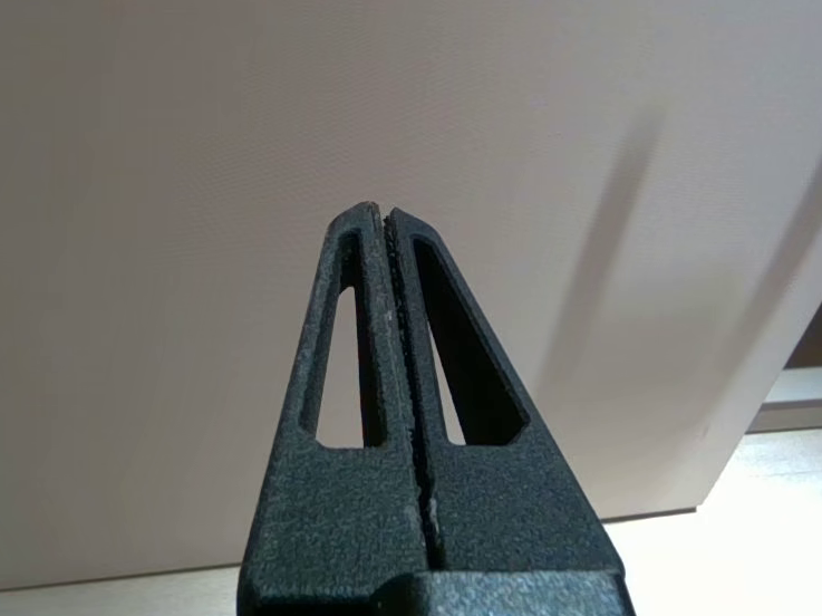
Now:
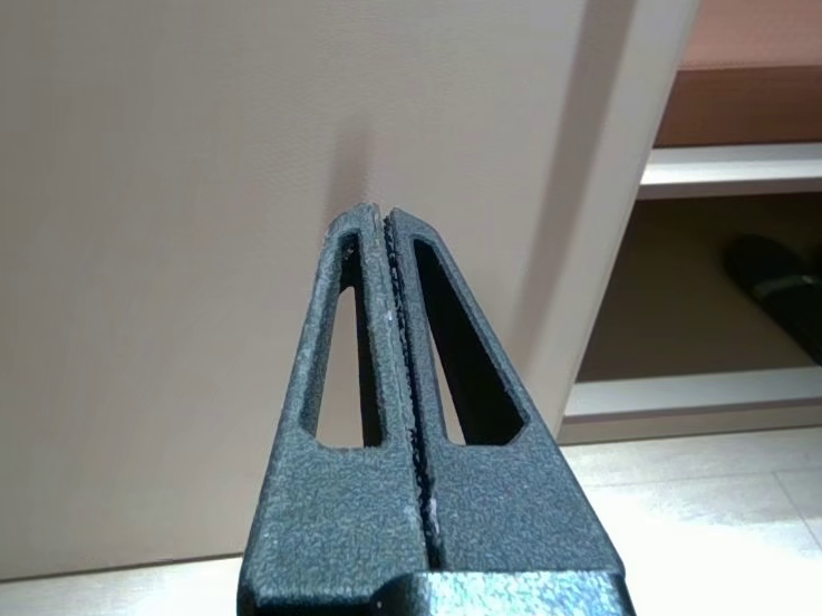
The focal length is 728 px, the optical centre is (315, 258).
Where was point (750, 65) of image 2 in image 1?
out of view
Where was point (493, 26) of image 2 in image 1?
[808, 12]
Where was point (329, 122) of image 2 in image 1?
[628, 108]
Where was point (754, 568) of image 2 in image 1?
out of view
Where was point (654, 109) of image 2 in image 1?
out of view
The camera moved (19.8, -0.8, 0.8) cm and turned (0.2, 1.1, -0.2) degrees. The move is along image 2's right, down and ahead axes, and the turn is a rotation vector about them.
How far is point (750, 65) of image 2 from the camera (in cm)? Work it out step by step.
Match in image 1: out of view, so can't triangulate
Depth by eye ~ 67.9 cm
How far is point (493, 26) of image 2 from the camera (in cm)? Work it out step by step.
Match in image 1: (808, 12)
Lens distortion: small
With the camera's turn undone = (808, 12) rotated by (-0.2, -1.1, 0.2) degrees = (788, 20)
Disparity in x = 788 - 493 = 295 px
Pixels from centre = 788 - 315 = 473 px
Depth = (focal length * move right - pixels from centre * move ahead) / disparity = (728 * 19.8 - 473 * 0.8) / 295 = (14414.4 - 378.4) / 295 = 14036 / 295 = 47.6 cm
